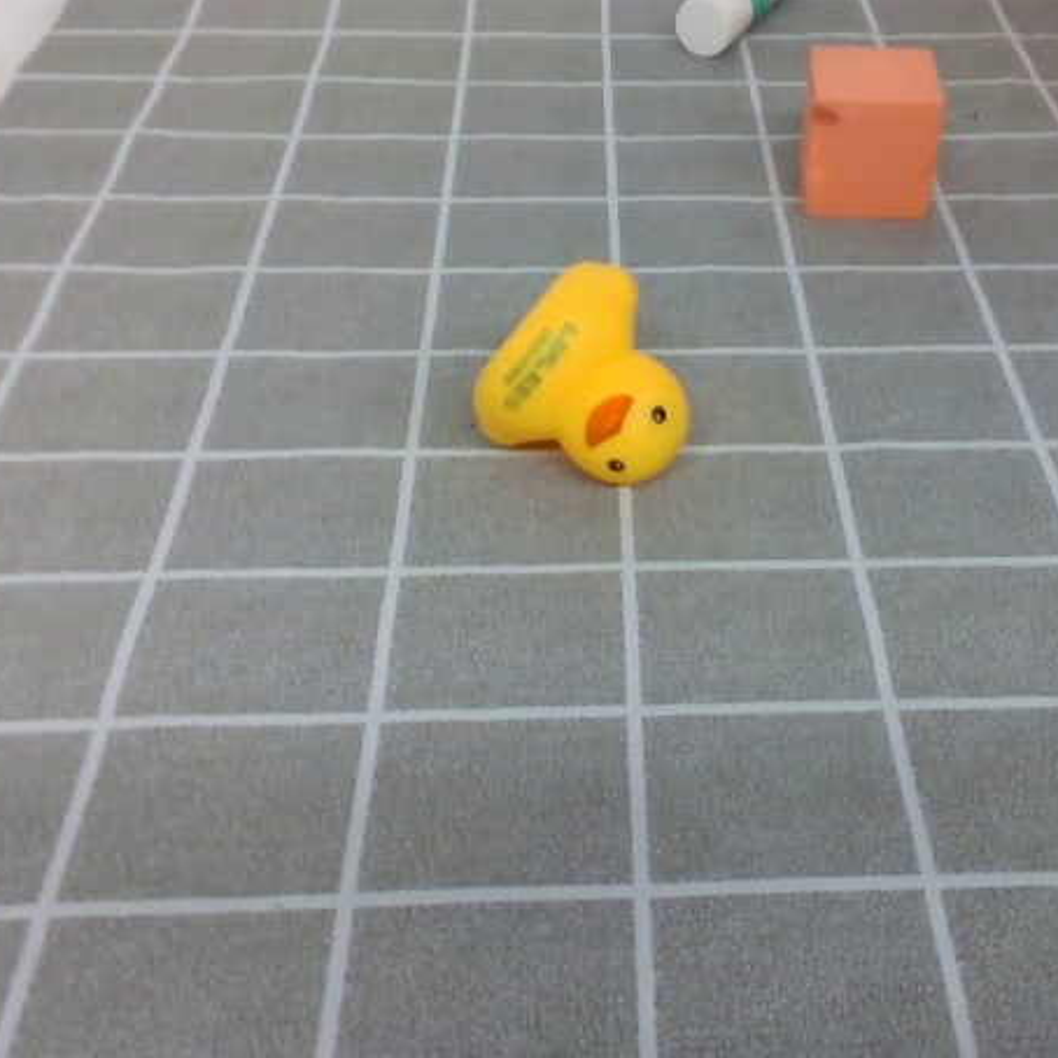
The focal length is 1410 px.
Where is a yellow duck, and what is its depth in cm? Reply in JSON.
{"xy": [569, 381], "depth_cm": 30.7}
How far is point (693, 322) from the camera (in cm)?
37.0
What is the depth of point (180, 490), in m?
0.317
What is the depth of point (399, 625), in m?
0.287
